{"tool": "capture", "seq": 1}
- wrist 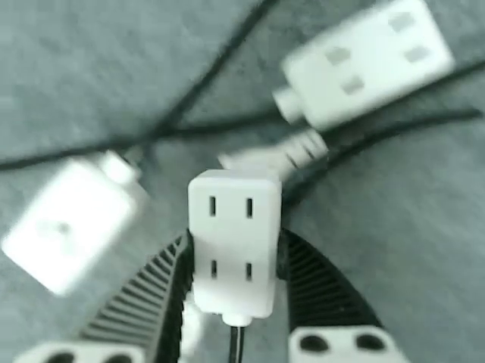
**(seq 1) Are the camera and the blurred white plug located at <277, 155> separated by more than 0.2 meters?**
no

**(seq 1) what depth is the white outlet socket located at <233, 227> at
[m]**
approximately 0.111 meters

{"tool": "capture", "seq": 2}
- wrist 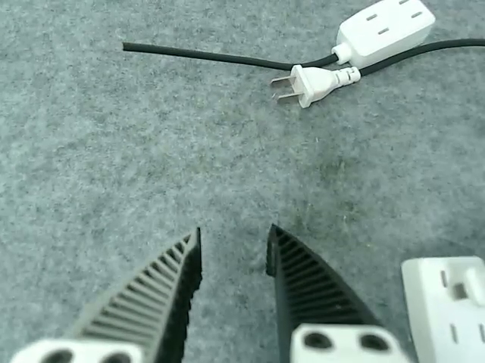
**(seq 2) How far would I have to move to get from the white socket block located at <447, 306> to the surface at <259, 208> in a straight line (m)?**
approximately 0.082 meters

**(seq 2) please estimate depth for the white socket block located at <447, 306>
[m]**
approximately 0.131 meters

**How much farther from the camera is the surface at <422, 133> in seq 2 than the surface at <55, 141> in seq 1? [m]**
0.038 meters

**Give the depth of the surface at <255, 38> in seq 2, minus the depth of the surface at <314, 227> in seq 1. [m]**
0.043 meters

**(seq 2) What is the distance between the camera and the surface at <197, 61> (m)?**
approximately 0.178 meters

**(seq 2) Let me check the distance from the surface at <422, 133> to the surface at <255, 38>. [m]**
approximately 0.096 meters

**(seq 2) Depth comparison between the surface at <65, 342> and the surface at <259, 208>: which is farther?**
the surface at <259, 208>

